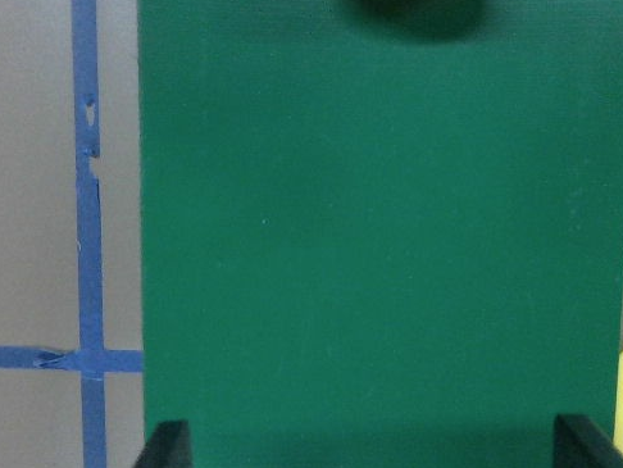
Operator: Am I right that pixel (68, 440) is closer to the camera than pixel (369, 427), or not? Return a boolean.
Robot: false
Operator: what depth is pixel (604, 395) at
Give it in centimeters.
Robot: 18.8 centimetres
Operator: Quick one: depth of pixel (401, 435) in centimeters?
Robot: 19.2 centimetres
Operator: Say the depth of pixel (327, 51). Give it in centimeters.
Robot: 17.4 centimetres
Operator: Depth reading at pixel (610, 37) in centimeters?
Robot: 17.3 centimetres
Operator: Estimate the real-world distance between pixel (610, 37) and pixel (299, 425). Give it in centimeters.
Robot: 15.2 centimetres
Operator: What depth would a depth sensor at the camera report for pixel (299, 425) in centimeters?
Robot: 19.2 centimetres
